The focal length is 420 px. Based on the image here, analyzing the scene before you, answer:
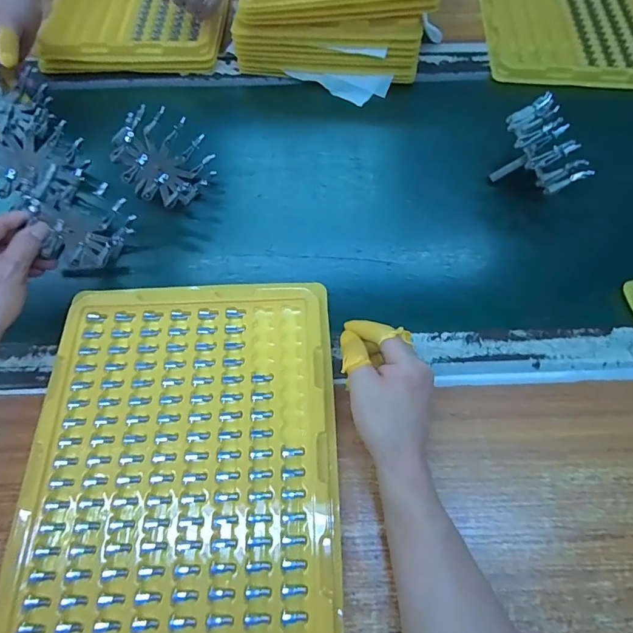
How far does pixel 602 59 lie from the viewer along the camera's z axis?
23.83 inches

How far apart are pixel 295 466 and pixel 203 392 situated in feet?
0.351

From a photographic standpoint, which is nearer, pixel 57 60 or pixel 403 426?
pixel 403 426

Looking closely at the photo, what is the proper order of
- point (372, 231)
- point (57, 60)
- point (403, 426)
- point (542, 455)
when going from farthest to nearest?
point (57, 60) > point (372, 231) > point (542, 455) > point (403, 426)

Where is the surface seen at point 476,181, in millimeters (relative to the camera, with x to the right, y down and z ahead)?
(209, -178, 532)

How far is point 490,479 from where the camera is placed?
389 millimetres

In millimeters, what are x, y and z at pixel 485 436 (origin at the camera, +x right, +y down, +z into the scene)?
(161, 113, 403)

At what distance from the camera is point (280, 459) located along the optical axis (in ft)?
1.207

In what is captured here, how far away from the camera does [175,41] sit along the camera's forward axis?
1.962 feet

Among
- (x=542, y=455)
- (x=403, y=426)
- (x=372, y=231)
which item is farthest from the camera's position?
(x=372, y=231)

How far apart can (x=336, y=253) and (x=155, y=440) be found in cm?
27.5

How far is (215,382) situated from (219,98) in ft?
1.477

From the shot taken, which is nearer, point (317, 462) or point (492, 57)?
point (317, 462)

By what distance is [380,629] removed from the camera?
1.142 feet

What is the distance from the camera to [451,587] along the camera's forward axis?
306 millimetres

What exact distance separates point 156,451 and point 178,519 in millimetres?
58

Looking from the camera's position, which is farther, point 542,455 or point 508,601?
point 542,455

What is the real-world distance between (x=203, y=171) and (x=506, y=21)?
56.4 centimetres

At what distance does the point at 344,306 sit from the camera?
464 mm

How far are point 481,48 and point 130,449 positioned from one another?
0.735m

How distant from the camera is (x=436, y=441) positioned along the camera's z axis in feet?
1.333

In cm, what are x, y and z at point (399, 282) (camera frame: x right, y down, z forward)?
(9.5, -4.0, 47.2)

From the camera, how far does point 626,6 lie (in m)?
0.663
